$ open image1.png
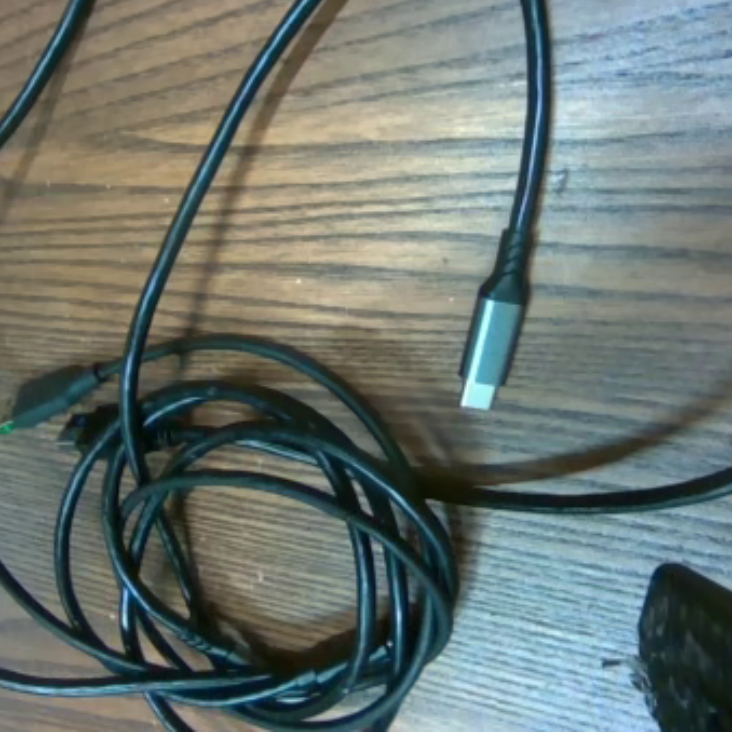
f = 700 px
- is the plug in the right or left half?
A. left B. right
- B. right
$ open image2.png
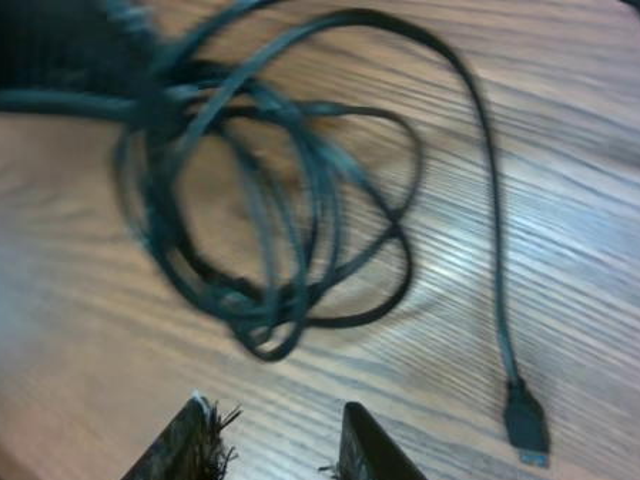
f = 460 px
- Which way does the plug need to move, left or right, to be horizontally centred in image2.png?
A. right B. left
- B. left
